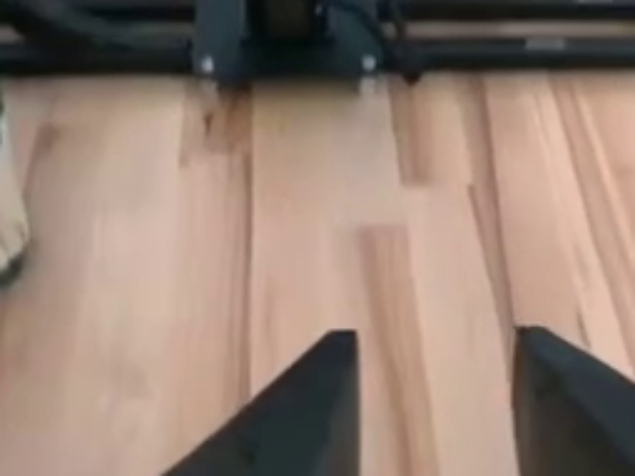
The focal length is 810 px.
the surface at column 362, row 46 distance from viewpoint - 54.2 centimetres.
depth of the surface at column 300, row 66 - 53.7 centimetres.
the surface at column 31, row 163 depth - 51.0 centimetres.
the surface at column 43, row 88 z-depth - 54.8 centimetres.
